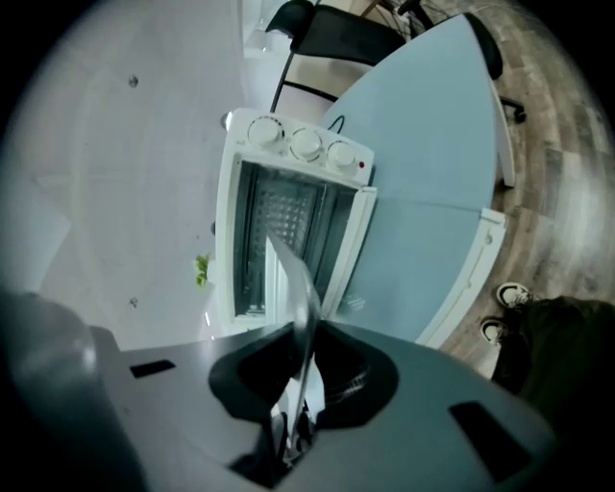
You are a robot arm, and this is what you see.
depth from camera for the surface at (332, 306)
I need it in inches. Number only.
12.5
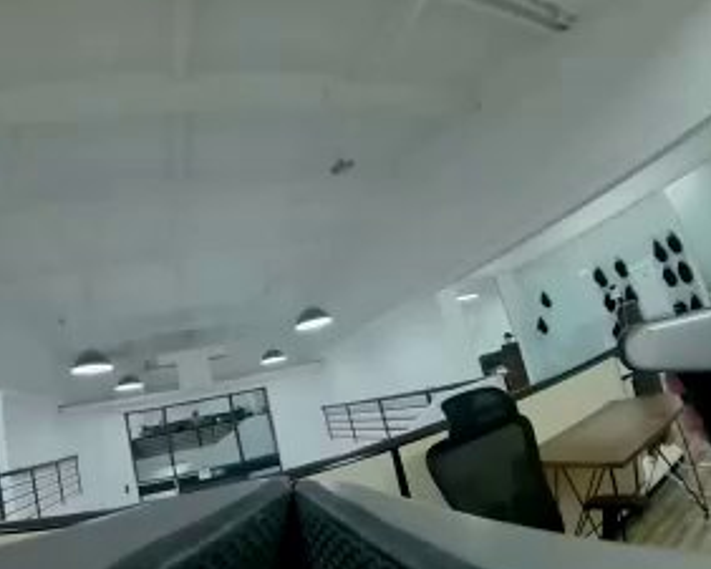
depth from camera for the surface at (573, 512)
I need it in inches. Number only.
62.1
